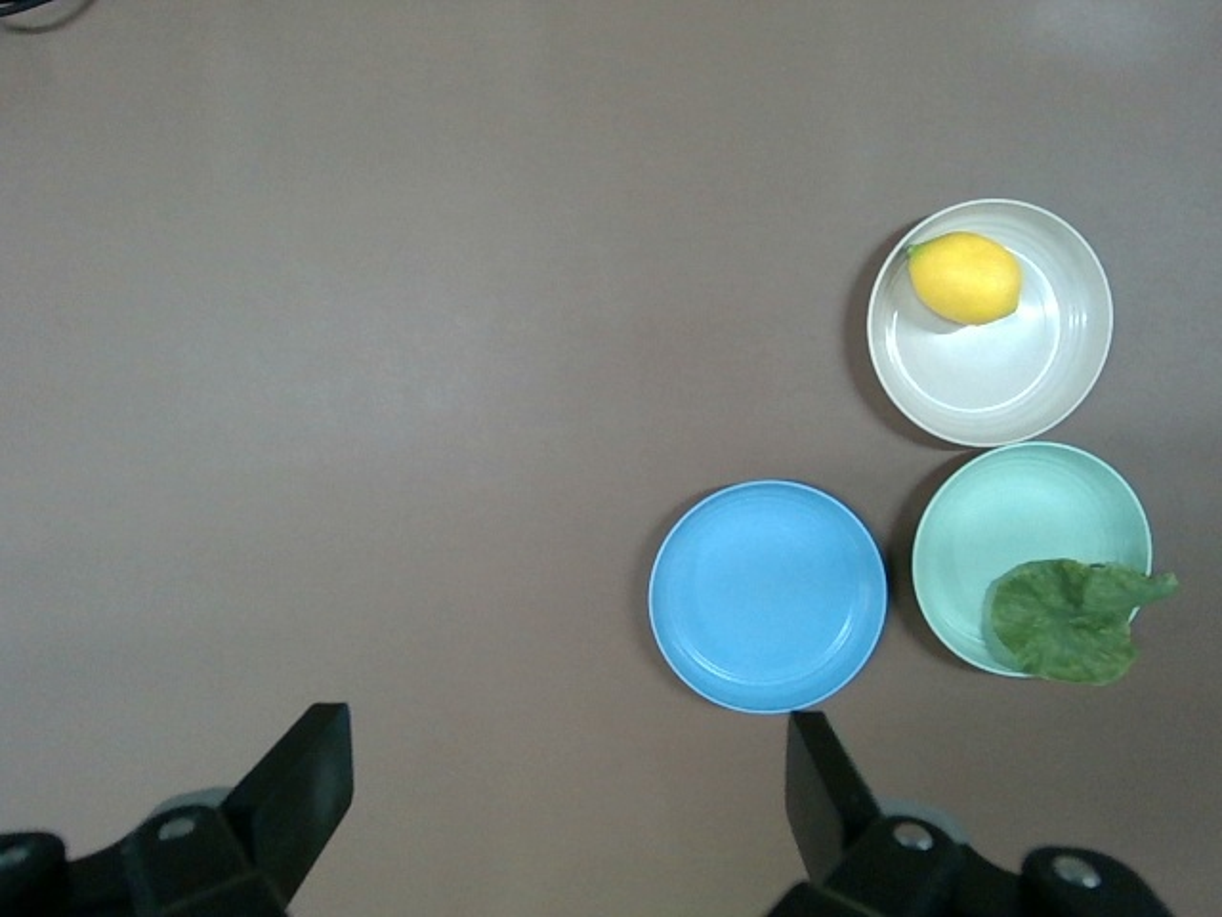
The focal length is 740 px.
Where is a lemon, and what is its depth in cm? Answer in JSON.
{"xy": [965, 276], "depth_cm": 54.5}
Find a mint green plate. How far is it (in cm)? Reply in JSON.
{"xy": [1028, 501], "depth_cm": 62.1}
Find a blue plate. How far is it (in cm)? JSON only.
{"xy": [770, 581], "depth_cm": 63.2}
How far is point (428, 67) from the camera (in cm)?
60.7
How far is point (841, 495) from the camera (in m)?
0.632
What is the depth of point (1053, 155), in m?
0.604
